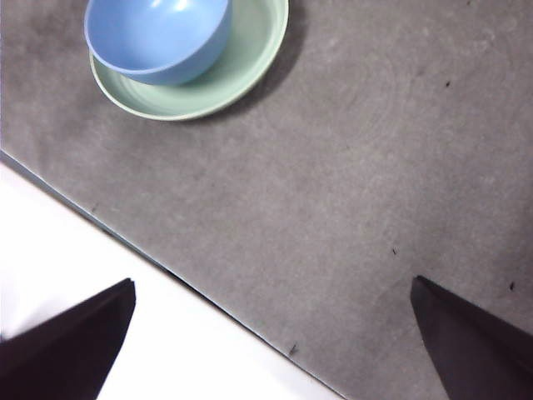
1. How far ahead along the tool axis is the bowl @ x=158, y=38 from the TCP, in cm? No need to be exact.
31 centimetres
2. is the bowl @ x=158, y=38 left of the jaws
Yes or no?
yes
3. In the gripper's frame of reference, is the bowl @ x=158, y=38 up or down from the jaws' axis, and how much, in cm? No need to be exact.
8 centimetres up
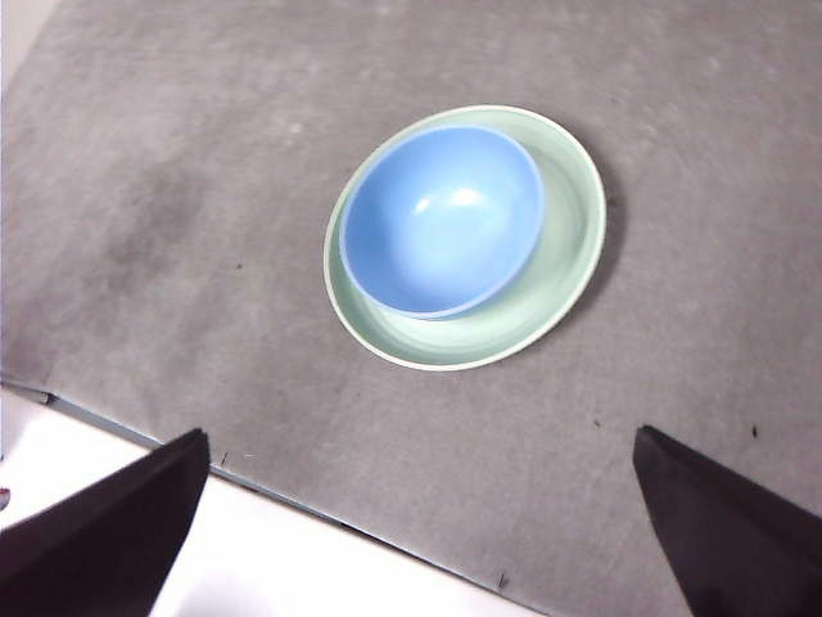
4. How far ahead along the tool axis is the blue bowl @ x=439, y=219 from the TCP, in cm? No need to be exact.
33 centimetres
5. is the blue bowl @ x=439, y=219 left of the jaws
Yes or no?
no
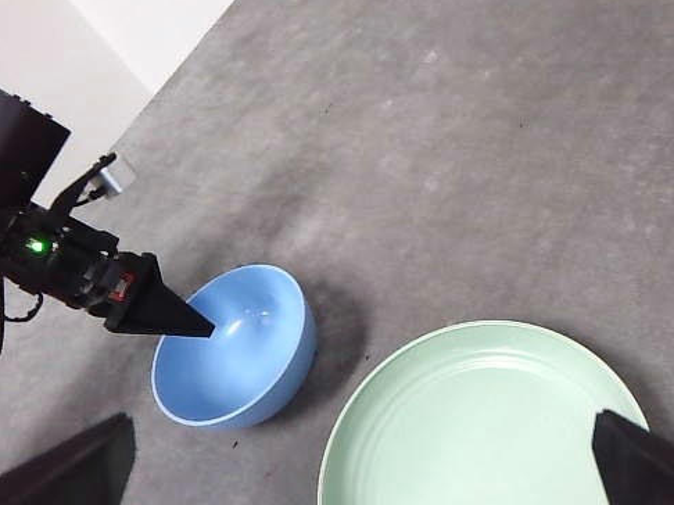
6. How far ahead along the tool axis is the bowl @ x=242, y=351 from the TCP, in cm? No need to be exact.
36 centimetres
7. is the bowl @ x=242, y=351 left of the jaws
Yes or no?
yes
